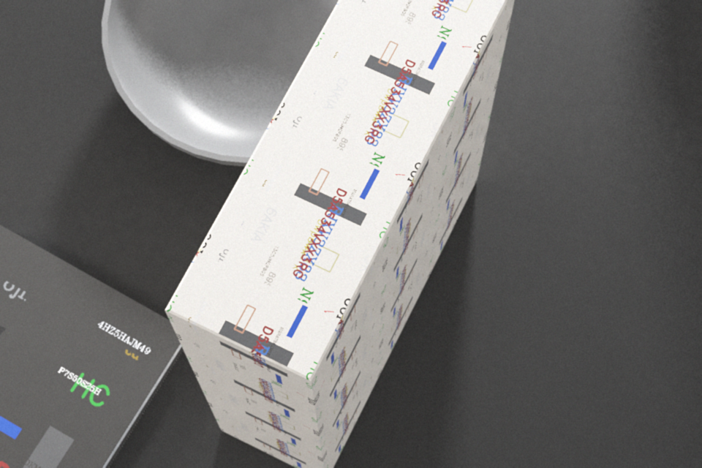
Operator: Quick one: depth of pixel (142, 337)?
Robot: Maybe 686mm.
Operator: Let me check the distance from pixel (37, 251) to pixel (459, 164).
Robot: 225mm
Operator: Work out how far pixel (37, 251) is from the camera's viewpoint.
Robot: The camera is 701mm from pixel (37, 251).
